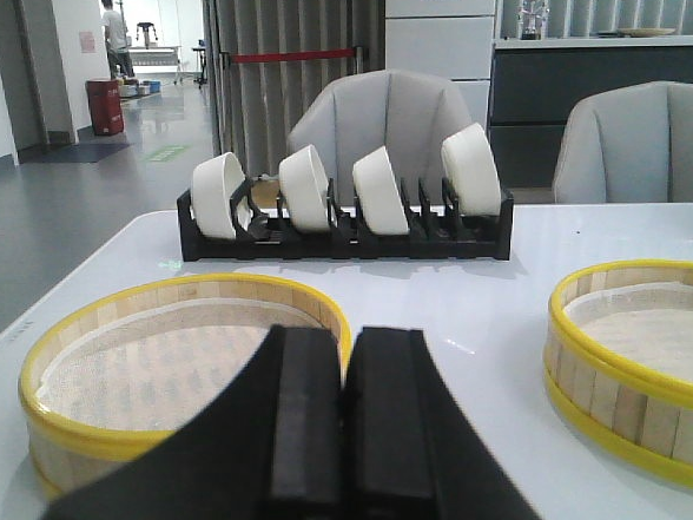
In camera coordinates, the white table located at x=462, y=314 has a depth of 581 mm.
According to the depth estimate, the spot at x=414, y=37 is 3210 mm from the camera.
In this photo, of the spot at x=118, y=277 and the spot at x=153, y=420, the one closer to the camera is the spot at x=153, y=420.
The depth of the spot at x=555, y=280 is 654 mm.
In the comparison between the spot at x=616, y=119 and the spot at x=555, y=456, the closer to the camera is the spot at x=555, y=456.
